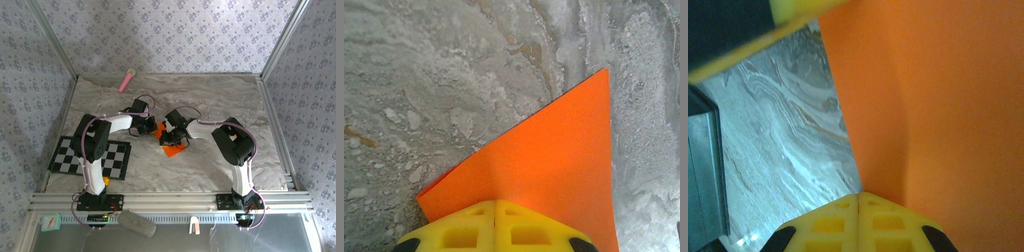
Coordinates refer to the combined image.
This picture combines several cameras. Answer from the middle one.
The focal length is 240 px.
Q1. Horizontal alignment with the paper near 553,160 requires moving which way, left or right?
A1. Right

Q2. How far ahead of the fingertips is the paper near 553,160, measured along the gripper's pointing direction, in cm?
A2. 1.9 cm

